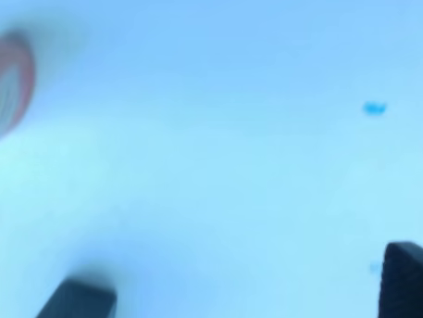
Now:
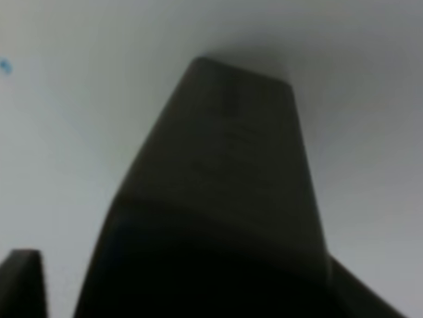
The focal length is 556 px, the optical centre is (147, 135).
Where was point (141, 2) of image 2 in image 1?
[27, 254]
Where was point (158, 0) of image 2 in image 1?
[36, 253]
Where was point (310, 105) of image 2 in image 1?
[124, 308]
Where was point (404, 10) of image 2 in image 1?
[162, 258]
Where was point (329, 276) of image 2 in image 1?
on the gripper
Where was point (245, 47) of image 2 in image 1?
[85, 277]
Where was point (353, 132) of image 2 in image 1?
out of view
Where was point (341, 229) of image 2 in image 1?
out of view
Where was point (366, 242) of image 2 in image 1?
out of view
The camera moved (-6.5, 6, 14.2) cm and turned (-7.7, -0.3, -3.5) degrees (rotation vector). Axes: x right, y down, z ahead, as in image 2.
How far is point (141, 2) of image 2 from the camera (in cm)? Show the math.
In image 1: (27, 254)
Lens distortion: small
Without the rotation = (27, 254) rotated by (7.7, 0.3, 3.5) degrees = (28, 170)
Parallax in y = 170 − 2 = 168 px
Pixels from centre = 170 − 135 = 35 px
Depth = (focal length × move down − pixels from centre × move ahead) ÷ parallax = (556 × 6 − 35 × 14.2) ÷ 168 = (3336 − 497) ÷ 168 = 2839 ÷ 168 = 16.9 cm
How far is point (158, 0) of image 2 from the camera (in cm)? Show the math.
In image 1: (36, 253)
Lens distortion: small
Without the rotation = (36, 253) rotated by (7.7, 0.3, 3.5) degrees = (36, 170)
Parallax in y = 170 − 0 = 170 px
Pixels from centre = 170 − 135 = 35 px
Depth = (focal length × move down − pixels from centre × move ahead) ÷ parallax = (556 × 6 − 35 × 14.2) ÷ 170 = (3336 − 497) ÷ 170 = 2839 ÷ 170 = 16.7 cm
